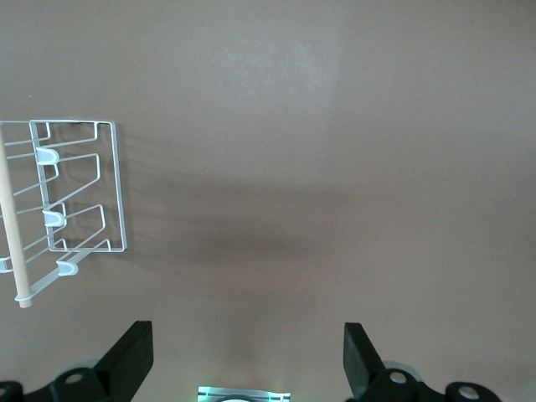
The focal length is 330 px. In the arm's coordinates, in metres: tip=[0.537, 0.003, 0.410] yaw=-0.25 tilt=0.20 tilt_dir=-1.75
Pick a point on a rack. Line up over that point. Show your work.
Rack: at (48, 157)
Going straight down, the gripper lands at: (260, 172)
Gap right in the image ≈ -0.254 m
Gap up in the image ≈ 0.056 m
Image right, in the arm's axes = (cos(yaw), sin(yaw)) = (cos(-0.25), sin(-0.25)) = (0.969, -0.247)
Image up, in the arm's axes = (-sin(yaw), cos(yaw)) = (0.247, 0.969)
Move = gap right * image right + gap up * image up = -0.254 * (0.969, -0.247) + 0.056 * (0.247, 0.969) = (-0.232, 0.117) m
Goal = tip + move = (0.537, 0.003) + (-0.232, 0.117) = (0.305, 0.120) m
Length of the move = sqrt((-0.232)^2 + 0.117^2) = 0.260 m
Lined up before moving (within 0.02 m)? 0.260 >= 0.02, so no
